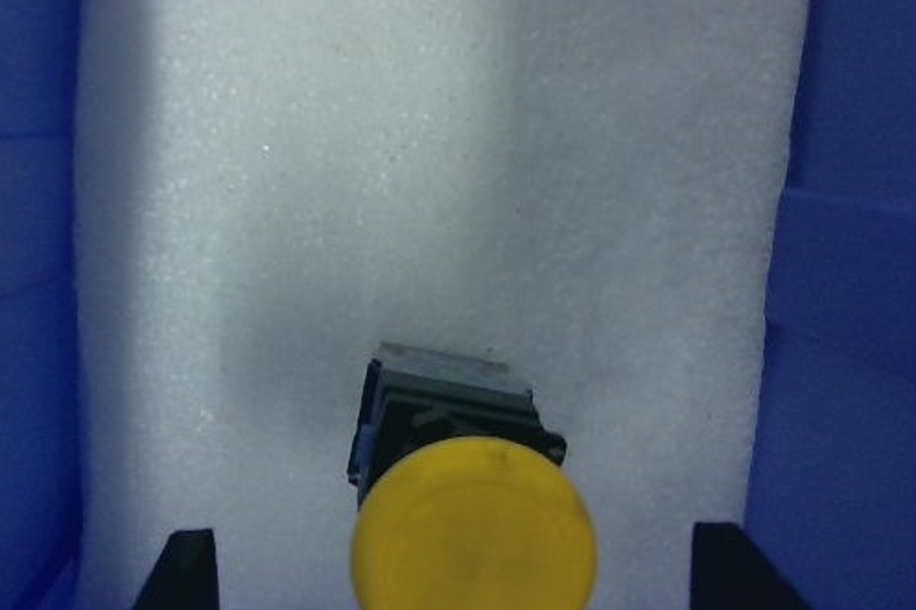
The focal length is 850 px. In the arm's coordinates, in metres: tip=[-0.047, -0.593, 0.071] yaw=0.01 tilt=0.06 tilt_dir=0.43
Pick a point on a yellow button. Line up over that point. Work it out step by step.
Yellow button: at (474, 533)
Going straight down, the gripper lands at: (449, 556)
Gap right in the image ≈ 0.001 m
Gap up in the image ≈ 0.017 m
Image right, in the arm's axes = (cos(yaw), sin(yaw)) = (cos(0.01), sin(0.01)) = (1.000, 0.010)
Image up, in the arm's axes = (-sin(yaw), cos(yaw)) = (-0.010, 1.000)
Move = gap right × image right + gap up × image up = 0.001 × (1.000, 0.010) + 0.017 × (-0.010, 1.000) = (0.001, 0.017) m
Target = tip + move = (-0.047, -0.593) + (0.001, 0.017) = (-0.046, -0.576) m
Length of the move = √(0.001² + 0.017²) = 0.017 m
Lined up before the move (within 0.02 m)? 0.017 < 0.02, so yes
